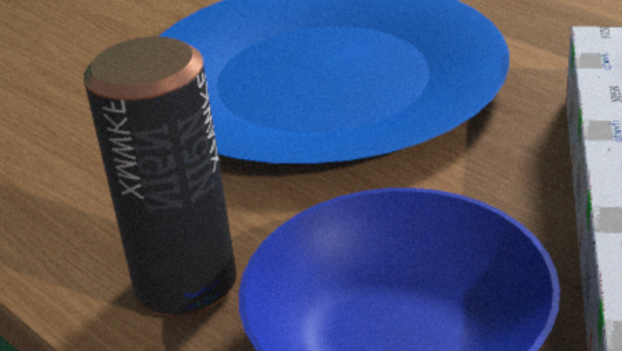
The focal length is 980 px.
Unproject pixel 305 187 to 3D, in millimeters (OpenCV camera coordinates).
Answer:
(-3, 7, 578)

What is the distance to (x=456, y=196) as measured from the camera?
50.1 cm

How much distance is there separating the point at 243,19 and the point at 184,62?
0.315m

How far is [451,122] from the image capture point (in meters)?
0.590

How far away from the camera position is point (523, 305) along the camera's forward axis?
45.6 centimetres

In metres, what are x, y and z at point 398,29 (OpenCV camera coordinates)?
(0.065, -0.109, 0.720)

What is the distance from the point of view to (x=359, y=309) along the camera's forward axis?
1.588ft

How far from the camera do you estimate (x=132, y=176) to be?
44.4cm

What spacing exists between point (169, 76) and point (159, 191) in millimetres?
56

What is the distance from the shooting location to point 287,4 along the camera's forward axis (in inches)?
29.72

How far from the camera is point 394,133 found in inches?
23.36

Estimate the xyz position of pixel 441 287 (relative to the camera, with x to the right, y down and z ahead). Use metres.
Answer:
(0.066, 0.056, 0.492)

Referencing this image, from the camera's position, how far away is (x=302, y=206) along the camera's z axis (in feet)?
1.846

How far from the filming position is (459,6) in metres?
0.719
